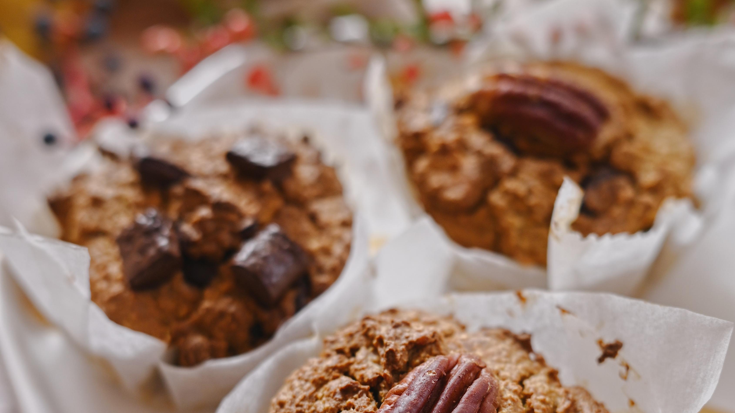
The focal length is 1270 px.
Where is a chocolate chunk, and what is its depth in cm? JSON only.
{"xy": [149, 250], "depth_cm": 27.0}
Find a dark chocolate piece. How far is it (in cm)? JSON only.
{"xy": [269, 265], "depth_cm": 26.9}
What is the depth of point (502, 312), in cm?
26.8
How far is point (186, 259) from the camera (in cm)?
27.7
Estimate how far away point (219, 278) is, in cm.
27.7
